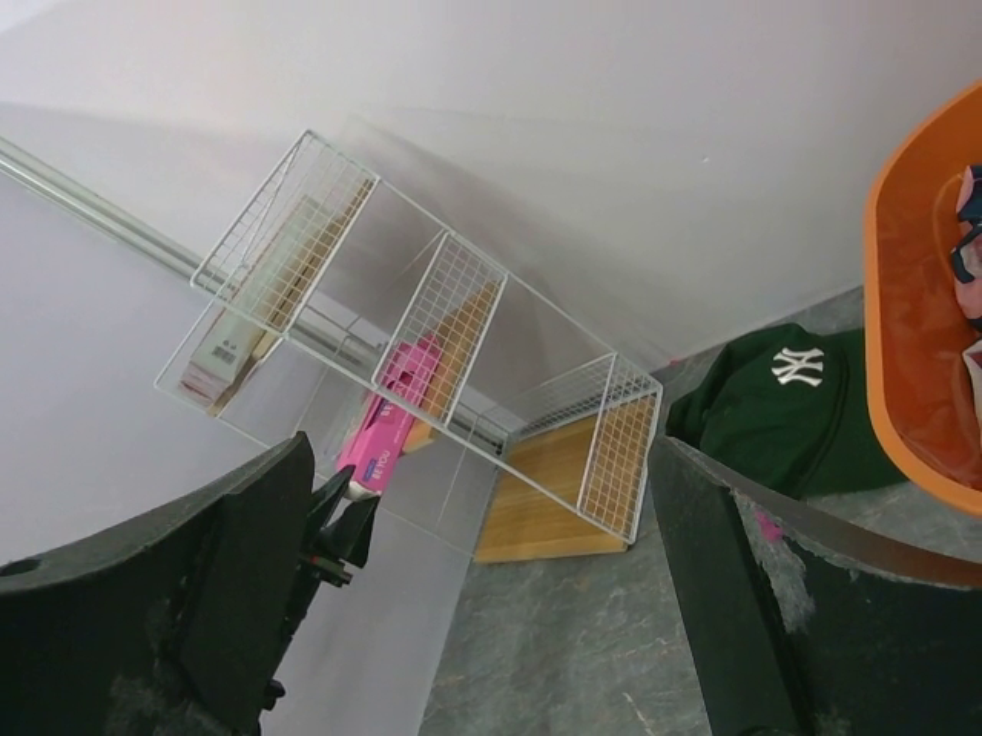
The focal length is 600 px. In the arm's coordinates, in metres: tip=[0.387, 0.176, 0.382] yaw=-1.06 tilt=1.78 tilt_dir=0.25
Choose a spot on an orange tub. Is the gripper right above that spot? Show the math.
Orange tub: pixel (922, 410)
Spot straight below the gripper: below the image
Error right in the image ≈ 0.080 m
Error up in the image ≈ 0.135 m
Image right, in the arm's axes = (cos(yaw), sin(yaw)) = (cos(-1.06), sin(-1.06)) = (0.489, -0.872)
Image up, in the arm's axes = (-sin(yaw), cos(yaw)) = (0.872, 0.489)
Move = error right × image right + error up × image up = 0.080 × (0.489, -0.872) + 0.135 × (0.872, 0.489) = (0.157, -0.004) m
Goal = tip + move = (0.387, 0.176) + (0.157, -0.004) = (0.544, 0.172) m
Distance to move = √(0.157² + (-0.004)²) = 0.157 m
Lined up (within 0.02 m)? 0.157 ≥ 0.02, so no
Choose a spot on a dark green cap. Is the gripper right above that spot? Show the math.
Dark green cap: pixel (778, 413)
Spot straight below the gripper: below the image
Error right in the image ≈ 0.010 m
Error up in the image ≈ 0.269 m
Image right, in the arm's axes = (cos(yaw), sin(yaw)) = (cos(-1.06), sin(-1.06)) = (0.489, -0.872)
Image up, in the arm's axes = (-sin(yaw), cos(yaw)) = (0.872, 0.489)
Move = error right × image right + error up × image up = 0.010 × (0.489, -0.872) + 0.269 × (0.872, 0.489) = (0.239, 0.123) m
Goal = tip + move = (0.387, 0.176) + (0.239, 0.123) = (0.626, 0.299) m
Distance to move = √(0.239² + 0.123²) = 0.269 m
Lined up (within 0.02 m)? 0.269 ≥ 0.02, so no
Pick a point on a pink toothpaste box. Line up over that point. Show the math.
Pink toothpaste box: pixel (373, 448)
Spot straight below the gripper: below the image
Error right in the image ≈ -0.264 m
Error up in the image ≈ 0.328 m
Image right, in the arm's axes = (cos(yaw), sin(yaw)) = (cos(-1.06), sin(-1.06)) = (0.489, -0.872)
Image up, in the arm's axes = (-sin(yaw), cos(yaw)) = (0.872, 0.489)
Move = error right × image right + error up × image up = -0.264 × (0.489, -0.872) + 0.328 × (0.872, 0.489) = (0.157, 0.391) m
Goal = tip + move = (0.387, 0.176) + (0.157, 0.391) = (0.544, 0.567) m
Distance to move = √(0.157² + 0.391²) = 0.421 m
Lined up to begin with (within 0.02 m)? 0.421 ≥ 0.02, so no
